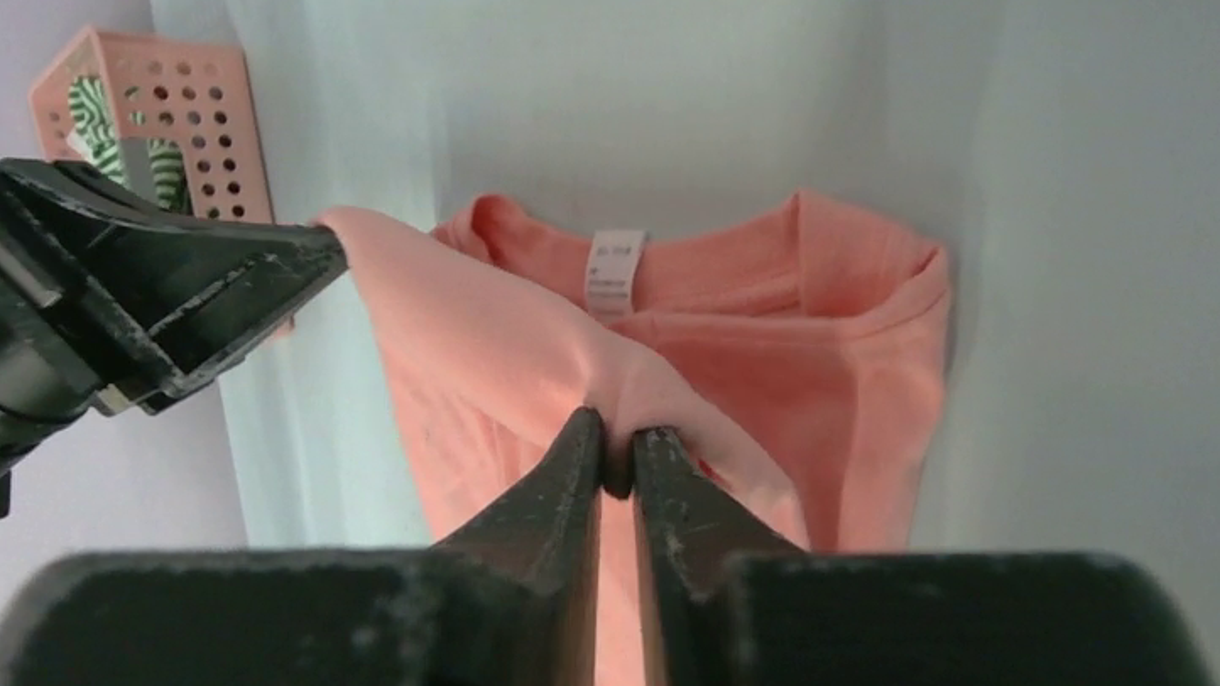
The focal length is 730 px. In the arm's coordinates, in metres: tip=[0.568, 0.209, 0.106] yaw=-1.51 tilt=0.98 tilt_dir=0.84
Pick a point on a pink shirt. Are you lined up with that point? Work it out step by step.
Pink shirt: at (771, 353)
Where the gripper would land if lowered straight down: (791, 358)
Gap right in the image ~ -0.006 m
Gap up in the image ~ -0.001 m
Image right, in the arm's axes = (cos(yaw), sin(yaw)) = (cos(-1.51), sin(-1.51)) = (0.061, -0.998)
Image up, in the arm's axes = (-sin(yaw), cos(yaw)) = (0.998, 0.061)
Move = gap right * image right + gap up * image up = -0.006 * (0.061, -0.998) + (-0.001) * (0.998, 0.061) = (-0.001, 0.006) m
Target = tip + move = (0.568, 0.209) + (-0.001, 0.006) = (0.567, 0.215) m
Distance to move = sqrt((-0.001)**2 + 0.006**2) = 0.006 m
Lined up (within 0.02 m)? 0.006 < 0.02, so yes
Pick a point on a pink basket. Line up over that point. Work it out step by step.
Pink basket: at (185, 76)
Where the gripper would land if lowered straight down: (791, 358)
Gap right in the image ~ -0.416 m
Gap up in the image ~ 0.095 m
Image right, in the arm's axes = (cos(yaw), sin(yaw)) = (cos(-1.51), sin(-1.51)) = (0.061, -0.998)
Image up, in the arm's axes = (-sin(yaw), cos(yaw)) = (0.998, 0.061)
Move = gap right * image right + gap up * image up = -0.416 * (0.061, -0.998) + 0.095 * (0.998, 0.061) = (0.069, 0.421) m
Target = tip + move = (0.568, 0.209) + (0.069, 0.421) = (0.637, 0.630) m
Distance to move = sqrt(0.069**2 + 0.421**2) = 0.427 m
Lined up already (within 0.02 m)? 0.427 >= 0.02, so no
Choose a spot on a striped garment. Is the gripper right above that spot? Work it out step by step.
Striped garment: at (169, 185)
Where the gripper would land if lowered straight down: (791, 358)
Gap right in the image ~ -0.407 m
Gap up in the image ~ 0.032 m
Image right, in the arm's axes = (cos(yaw), sin(yaw)) = (cos(-1.51), sin(-1.51)) = (0.061, -0.998)
Image up, in the arm's axes = (-sin(yaw), cos(yaw)) = (0.998, 0.061)
Move = gap right * image right + gap up * image up = -0.407 * (0.061, -0.998) + 0.032 * (0.998, 0.061) = (0.007, 0.408) m
Target = tip + move = (0.568, 0.209) + (0.007, 0.408) = (0.575, 0.617) m
Distance to move = sqrt(0.007**2 + 0.408**2) = 0.408 m
Lined up (within 0.02 m)? 0.408 >= 0.02, so no
